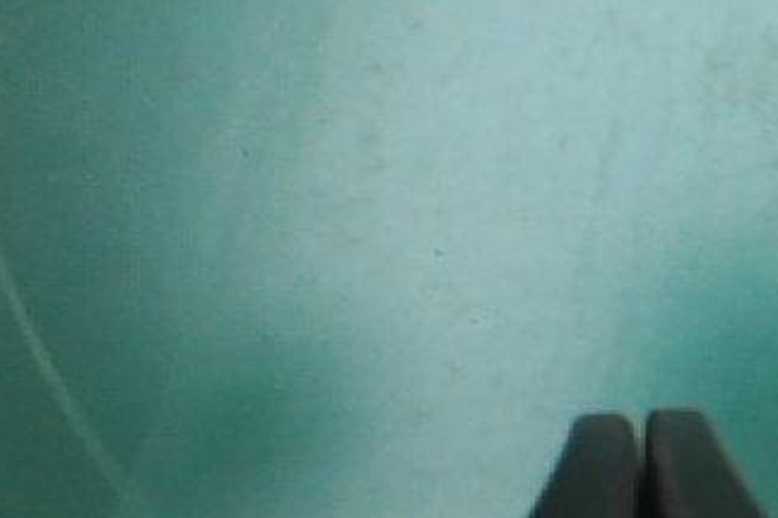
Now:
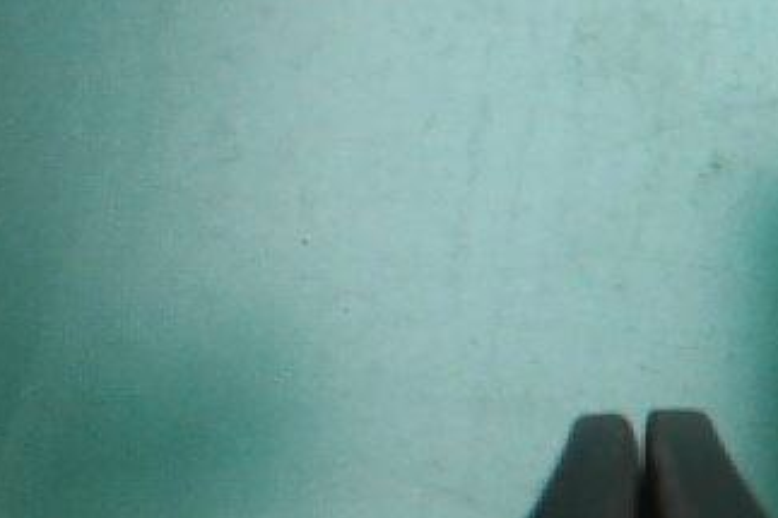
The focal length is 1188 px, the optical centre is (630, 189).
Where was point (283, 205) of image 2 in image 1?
[419, 215]
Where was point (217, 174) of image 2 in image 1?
[360, 182]
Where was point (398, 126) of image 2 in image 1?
[532, 144]
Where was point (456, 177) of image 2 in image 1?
[584, 196]
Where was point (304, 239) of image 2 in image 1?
[437, 250]
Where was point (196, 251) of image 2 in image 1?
[336, 255]
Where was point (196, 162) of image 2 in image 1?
[341, 169]
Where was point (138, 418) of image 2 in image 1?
[273, 414]
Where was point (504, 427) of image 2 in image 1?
hidden
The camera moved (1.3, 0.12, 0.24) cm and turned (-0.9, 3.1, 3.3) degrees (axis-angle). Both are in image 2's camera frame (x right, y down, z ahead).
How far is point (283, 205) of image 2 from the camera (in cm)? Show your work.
Match in image 1: (419, 215)
Lens distortion: small
Corrected for the turn = (419, 215) rotated by (0.9, -3.1, -3.3) degrees = (353, 211)
Disparity in x = 353 - 283 = 70 px
Pixels from centre = 353 - 630 = -277 px
Depth = (focal length * move right - pixels from centre * move ahead) / disparity = (1188 * 1.3 - (-277) * 0.24) / 70 = (1544.4 - (-66.48)) / 70 = 1610.88 / 70 = 23.0 cm
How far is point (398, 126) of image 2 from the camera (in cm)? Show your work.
Match in image 1: (532, 144)
Lens distortion: small
Corrected for the turn = (532, 144) rotated by (0.9, -3.1, -3.3) degrees = (464, 133)
Disparity in x = 464 - 398 = 66 px
Pixels from centre = 464 - 630 = -166 px
Depth = (focal length * move right - pixels from centre * move ahead) / disparity = (1188 * 1.3 - (-166) * 0.24) / 66 = (1544.4 - (-39.84)) / 66 = 1584.24 / 66 = 24.0 cm
